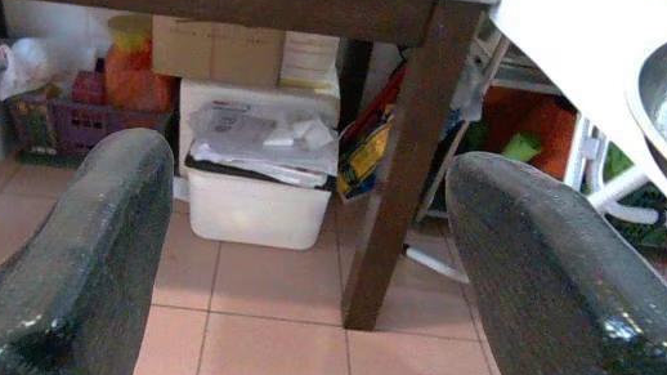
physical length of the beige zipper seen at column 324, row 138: Not in frame
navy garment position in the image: Can't see any navy garment
the white bin seen at column 256, row 187 longest visible dimension: 290 mm
